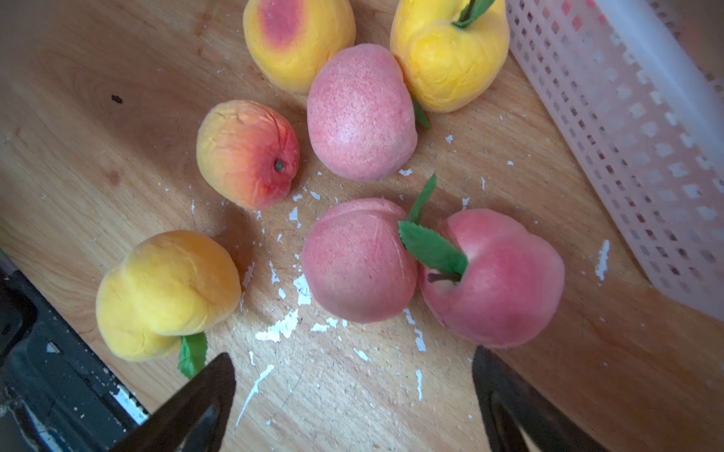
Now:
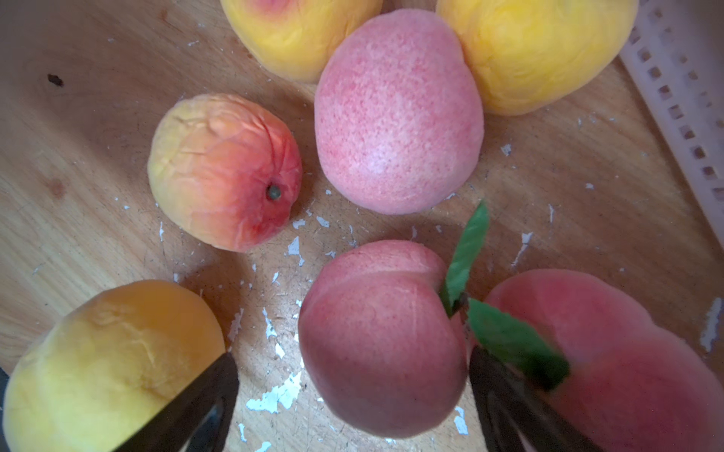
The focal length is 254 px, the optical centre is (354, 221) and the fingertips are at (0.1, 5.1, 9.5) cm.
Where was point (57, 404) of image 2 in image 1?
[136, 292]
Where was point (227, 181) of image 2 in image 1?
[249, 151]
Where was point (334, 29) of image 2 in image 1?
[319, 57]
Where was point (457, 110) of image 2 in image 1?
[391, 101]
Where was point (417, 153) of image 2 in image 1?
[368, 127]
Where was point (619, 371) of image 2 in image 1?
[490, 253]
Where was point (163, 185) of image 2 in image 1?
[207, 155]
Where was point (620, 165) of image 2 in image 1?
[531, 147]
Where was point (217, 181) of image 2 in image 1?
[243, 151]
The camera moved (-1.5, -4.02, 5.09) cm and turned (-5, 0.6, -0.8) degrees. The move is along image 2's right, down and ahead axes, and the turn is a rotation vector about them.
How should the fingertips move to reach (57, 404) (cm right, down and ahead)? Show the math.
In image 1: (136, 292)
Lens distortion: small
With the camera's turn undone = (136, 292) rotated by (5, -0.6, 0.8) degrees = (135, 266)
Parallax in y = 266 - 404 = -138 px
Pixels from centre = 266 - 221 = 45 px
Depth = (focal length · move down - pixels from centre · move ahead) / parallax = (254 · (-4.02) - 45 · 5.09) / (-138) = (-1021.08 - 229.05) / (-138) = -1250.13 / (-138) = 9.1 cm
Right of the camera ≈ -10.6 cm
Down from the camera ≈ 6.1 cm
Offset = (right, down, depth) - fingertips = (-10.6, 6.1, 9.1) - (0.1, 5.1, 9.5) = (-10.7, 1.0, -0.4) cm
If I closed now, would that point be between the fingertips? no
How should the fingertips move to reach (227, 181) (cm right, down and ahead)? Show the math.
In image 1: (249, 151)
Lens distortion: small, but non-square pixels can throw off triangulation
Depth by eye ≈ 10.3 cm
Right of the camera = (x - centre x) · depth / focal length = (227 - 354) · 10.3 / 254 = -5.2 cm
Down from the camera = (y - centre y) · depth / focal length = (181 - 221) · 10.3 / 254 = -1.6 cm
Offset = (right, down, depth) - fingertips = (-5.2, -1.6, 10.3) - (0.1, 5.1, 9.5) = (-5.3, -6.7, 0.8) cm
If I closed now, would that point be between the fingertips? no
